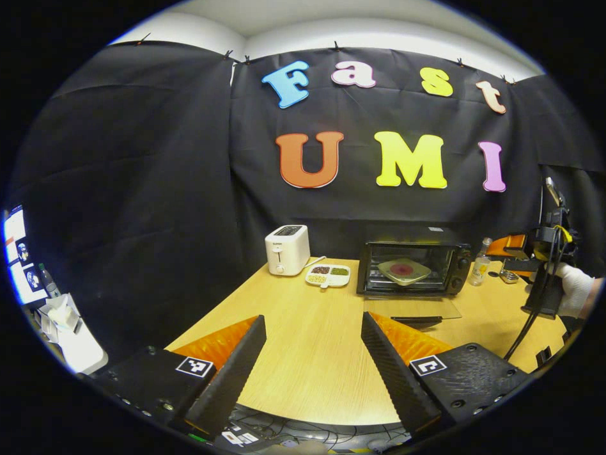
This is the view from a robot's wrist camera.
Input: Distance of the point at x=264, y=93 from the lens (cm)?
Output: I'd say 81 cm.
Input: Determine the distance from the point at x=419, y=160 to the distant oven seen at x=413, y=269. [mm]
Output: Around 536 mm, point to point.
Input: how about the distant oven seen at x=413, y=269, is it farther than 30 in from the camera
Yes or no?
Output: No
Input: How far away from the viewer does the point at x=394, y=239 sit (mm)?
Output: I'd estimate 504 mm.
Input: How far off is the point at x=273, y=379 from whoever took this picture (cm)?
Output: Depth: 27 cm.
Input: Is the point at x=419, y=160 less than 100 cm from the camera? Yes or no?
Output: Yes
